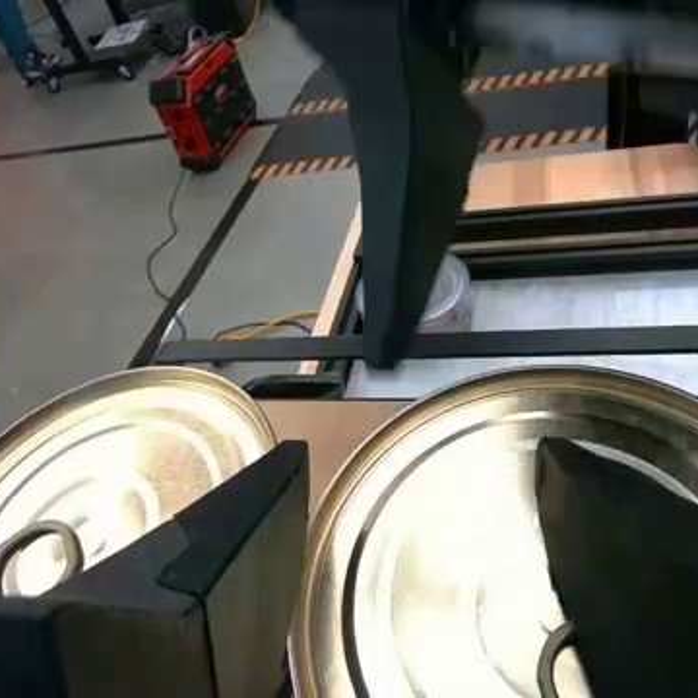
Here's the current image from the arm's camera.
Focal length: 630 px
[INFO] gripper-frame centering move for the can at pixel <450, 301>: Right 4.7 centimetres, down 6.0 centimetres.
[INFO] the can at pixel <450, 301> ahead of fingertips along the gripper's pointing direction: 33.4 centimetres.
